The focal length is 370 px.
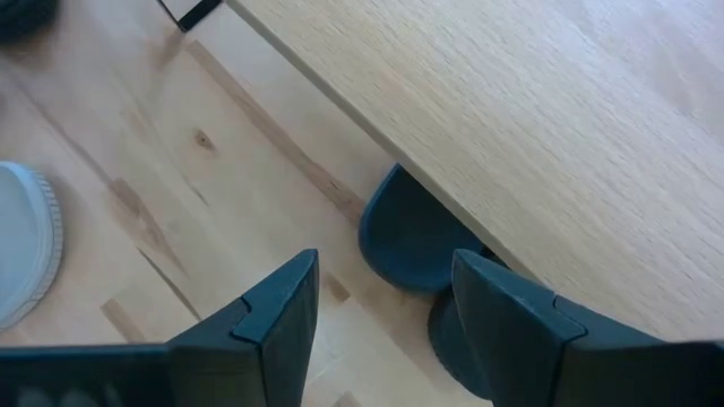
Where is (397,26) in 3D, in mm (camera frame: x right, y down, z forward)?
(13, -59, 125)

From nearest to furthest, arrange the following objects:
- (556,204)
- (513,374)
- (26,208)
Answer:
(513,374), (556,204), (26,208)

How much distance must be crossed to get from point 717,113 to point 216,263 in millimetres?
268

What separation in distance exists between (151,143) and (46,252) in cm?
9.7

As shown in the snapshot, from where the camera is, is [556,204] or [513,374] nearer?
[513,374]

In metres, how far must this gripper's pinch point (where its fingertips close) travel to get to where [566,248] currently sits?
0.054

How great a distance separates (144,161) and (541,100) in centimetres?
26.3

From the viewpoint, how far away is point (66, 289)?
0.252 metres

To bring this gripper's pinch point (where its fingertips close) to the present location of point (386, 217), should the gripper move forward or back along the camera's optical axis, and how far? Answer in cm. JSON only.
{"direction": "forward", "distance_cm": 12.4}

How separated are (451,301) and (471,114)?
13.9cm

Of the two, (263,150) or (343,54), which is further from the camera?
(263,150)

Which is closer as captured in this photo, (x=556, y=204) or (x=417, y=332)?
(x=556, y=204)

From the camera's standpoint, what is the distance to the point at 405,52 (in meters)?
0.123

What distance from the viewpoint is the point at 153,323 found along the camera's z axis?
0.249 meters

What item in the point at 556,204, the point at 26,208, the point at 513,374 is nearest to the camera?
the point at 513,374

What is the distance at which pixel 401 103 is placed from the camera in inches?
4.77

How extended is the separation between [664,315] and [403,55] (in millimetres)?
116

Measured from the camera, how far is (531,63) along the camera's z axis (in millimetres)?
123

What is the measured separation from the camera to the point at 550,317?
0.220 feet

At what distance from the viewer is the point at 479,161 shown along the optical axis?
11.8 cm

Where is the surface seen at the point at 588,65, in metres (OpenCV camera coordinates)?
(0.078, -0.046, 0.124)

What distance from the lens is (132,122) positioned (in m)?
0.272

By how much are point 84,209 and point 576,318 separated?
30.8 centimetres

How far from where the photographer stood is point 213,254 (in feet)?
0.842

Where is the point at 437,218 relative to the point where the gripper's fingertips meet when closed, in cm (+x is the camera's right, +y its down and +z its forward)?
(3.8, -0.7, 12.4)

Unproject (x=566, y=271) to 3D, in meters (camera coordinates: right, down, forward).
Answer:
(0.064, 0.022, 0.113)

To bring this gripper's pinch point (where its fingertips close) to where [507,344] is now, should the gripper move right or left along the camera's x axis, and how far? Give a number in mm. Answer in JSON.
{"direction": "right", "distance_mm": 20}
